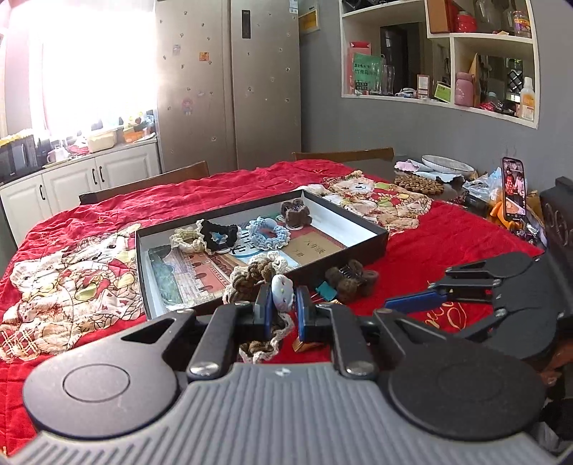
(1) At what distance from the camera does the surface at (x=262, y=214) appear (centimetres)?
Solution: 47.7 centimetres.
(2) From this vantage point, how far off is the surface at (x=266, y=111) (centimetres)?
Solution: 154.2 centimetres.
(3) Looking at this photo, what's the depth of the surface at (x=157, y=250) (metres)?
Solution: 0.376 metres.
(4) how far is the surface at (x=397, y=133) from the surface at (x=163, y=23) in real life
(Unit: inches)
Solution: 54.0 inches.
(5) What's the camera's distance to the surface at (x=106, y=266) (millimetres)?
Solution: 349 millimetres.
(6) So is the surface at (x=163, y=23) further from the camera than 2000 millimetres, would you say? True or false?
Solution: False.
